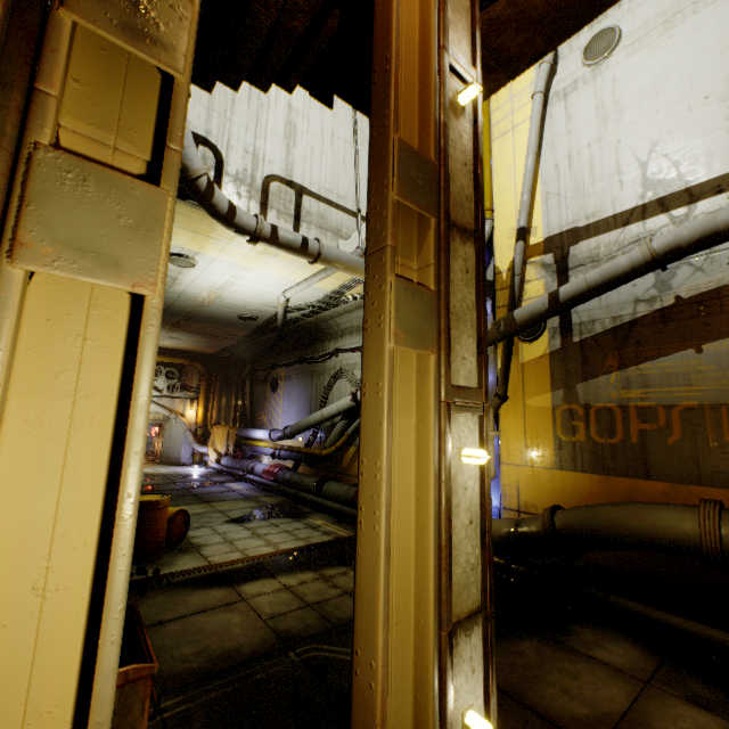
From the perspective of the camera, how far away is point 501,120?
10.4m

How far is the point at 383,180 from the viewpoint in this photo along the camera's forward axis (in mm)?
2537

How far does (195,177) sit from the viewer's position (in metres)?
6.61

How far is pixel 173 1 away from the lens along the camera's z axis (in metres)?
1.67

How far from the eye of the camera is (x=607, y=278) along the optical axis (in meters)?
6.65

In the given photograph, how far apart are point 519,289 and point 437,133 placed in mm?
6866

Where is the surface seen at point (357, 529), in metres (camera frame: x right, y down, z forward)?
(-0.05, 1.04, 2.29)

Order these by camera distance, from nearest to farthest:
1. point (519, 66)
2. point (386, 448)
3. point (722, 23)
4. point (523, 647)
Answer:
point (386, 448) → point (523, 647) → point (519, 66) → point (722, 23)

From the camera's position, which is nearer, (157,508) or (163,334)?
(157,508)

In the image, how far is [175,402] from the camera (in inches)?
899

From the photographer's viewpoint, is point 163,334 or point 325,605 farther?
point 163,334

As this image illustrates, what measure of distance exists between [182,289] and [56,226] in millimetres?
12428

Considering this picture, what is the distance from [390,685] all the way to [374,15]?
4.80 m

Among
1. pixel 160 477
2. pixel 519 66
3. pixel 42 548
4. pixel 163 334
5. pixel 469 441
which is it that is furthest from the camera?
pixel 163 334

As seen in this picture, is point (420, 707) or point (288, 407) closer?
point (420, 707)

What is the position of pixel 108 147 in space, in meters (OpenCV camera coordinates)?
(-1.13, -0.96, 1.61)

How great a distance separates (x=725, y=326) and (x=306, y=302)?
11.0 m

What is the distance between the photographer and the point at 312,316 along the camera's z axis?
48.2 feet

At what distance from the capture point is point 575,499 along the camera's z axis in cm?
769

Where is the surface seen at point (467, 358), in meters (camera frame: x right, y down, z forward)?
(0.83, -0.05, 2.95)

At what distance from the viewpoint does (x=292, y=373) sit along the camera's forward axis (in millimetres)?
18469

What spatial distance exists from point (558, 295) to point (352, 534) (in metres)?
7.44

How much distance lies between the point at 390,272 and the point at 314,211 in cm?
771
